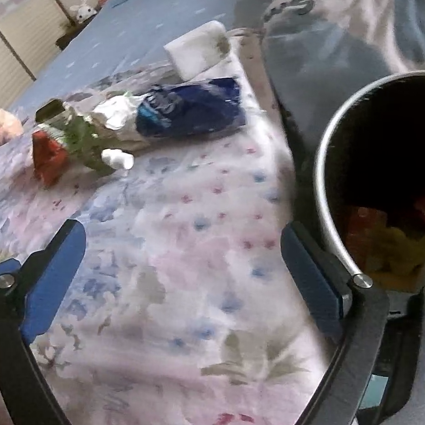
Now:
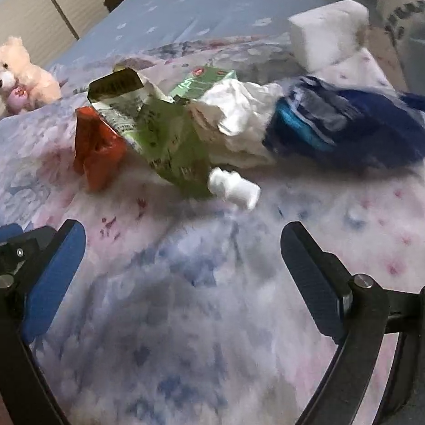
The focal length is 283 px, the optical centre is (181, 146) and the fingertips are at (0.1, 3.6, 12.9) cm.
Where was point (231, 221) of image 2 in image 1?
[124, 182]
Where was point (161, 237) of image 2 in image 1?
[85, 201]
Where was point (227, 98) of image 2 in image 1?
[110, 107]
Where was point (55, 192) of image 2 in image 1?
[23, 196]
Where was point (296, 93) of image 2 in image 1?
[148, 96]
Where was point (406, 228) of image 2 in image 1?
[226, 164]
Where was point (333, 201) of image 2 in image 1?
[183, 158]
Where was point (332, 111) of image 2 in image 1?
[167, 102]
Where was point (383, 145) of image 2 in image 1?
[201, 115]
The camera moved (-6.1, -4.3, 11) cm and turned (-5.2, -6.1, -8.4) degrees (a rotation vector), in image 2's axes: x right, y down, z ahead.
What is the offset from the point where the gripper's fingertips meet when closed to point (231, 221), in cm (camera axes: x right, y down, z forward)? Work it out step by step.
In image 1: (124, 182)
Lens distortion: small
Corrected for the turn = (124, 182) rotated by (5.2, 6.1, 8.4) degrees = (152, 150)
Shift in x = 152 - 231 = -79 px
Pixels from centre = 152 - 181 = -29 px
Depth = (focal length * move right - pixels from centre * move ahead) / shift = (283 * (-6.1) - (-29) * 11) / (-79) = (-1726.3 - (-319)) / (-79) = -1407.3 / (-79) = 17.8 cm
Right of the camera ≈ 3.3 cm
Down from the camera ≈ 4.8 cm
Offset = (right, down, depth) - fingertips = (3.3, 4.8, 17.8) - (0.1, 3.6, 12.9) = (3.2, 1.2, 4.9) cm
Between the fingers? no
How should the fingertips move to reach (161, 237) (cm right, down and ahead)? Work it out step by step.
In image 1: (85, 201)
Lens distortion: small
Corrected for the turn = (85, 201) rotated by (5.2, 6.1, 8.4) degrees = (114, 162)
Shift in y = 162 - 237 = -75 px
Pixels from centre = 162 - 146 = 16 px
Depth = (focal length * move down - pixels from centre * move ahead) / shift = (283 * (-4.3) - 16 * 11) / (-75) = (-1216.9 - 176) / (-75) = -1392.9 / (-75) = 18.6 cm
Right of the camera ≈ -1.4 cm
Down from the camera ≈ 6.2 cm
Offset = (right, down, depth) - fingertips = (-1.4, 6.2, 18.6) - (0.1, 3.6, 12.9) = (-1.5, 2.6, 5.7) cm
Between the fingers? no
